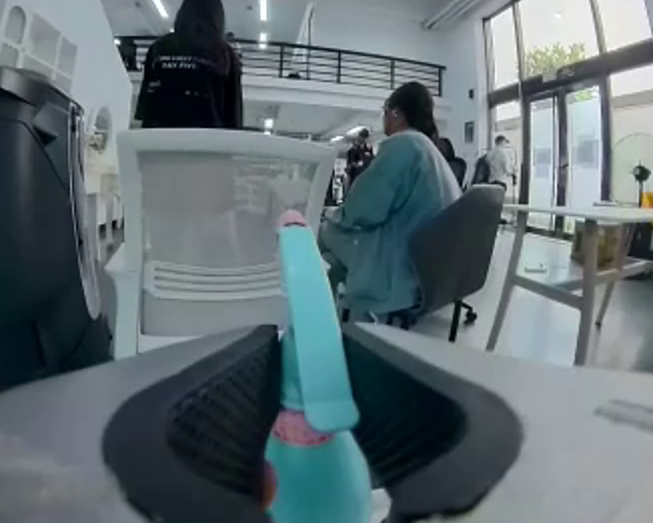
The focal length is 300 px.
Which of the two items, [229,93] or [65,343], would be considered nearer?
[65,343]

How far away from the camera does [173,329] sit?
25.23 inches

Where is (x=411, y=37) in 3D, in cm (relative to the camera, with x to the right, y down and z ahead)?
(192.4, -453.7, 504.8)

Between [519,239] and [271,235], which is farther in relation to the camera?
[519,239]

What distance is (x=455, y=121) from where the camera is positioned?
538.9 cm

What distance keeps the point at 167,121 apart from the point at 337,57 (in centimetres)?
543.6

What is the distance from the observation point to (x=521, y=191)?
4.535 meters

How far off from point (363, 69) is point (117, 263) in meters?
6.042

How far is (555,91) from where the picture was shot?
3.487 metres

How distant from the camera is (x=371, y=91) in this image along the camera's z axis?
5.197 m

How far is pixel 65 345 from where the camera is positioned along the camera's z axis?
2.184ft

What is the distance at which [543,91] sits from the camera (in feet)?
12.034

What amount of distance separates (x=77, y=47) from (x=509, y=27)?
6.395 meters

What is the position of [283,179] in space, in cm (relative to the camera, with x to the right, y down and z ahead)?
(-8.7, -16.4, 59.2)

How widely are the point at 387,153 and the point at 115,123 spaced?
360.7 cm

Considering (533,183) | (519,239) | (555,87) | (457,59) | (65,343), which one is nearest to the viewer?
(65,343)

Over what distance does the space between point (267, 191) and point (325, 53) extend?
228.22 inches

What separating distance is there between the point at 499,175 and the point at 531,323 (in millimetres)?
3033

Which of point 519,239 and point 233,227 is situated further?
point 519,239

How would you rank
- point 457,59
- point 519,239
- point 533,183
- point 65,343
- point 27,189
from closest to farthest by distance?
point 27,189, point 65,343, point 519,239, point 533,183, point 457,59

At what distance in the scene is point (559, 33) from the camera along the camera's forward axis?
121.40 inches

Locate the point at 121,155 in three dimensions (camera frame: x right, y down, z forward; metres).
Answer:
(-0.374, -0.174, 0.450)

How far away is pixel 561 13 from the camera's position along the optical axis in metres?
2.912
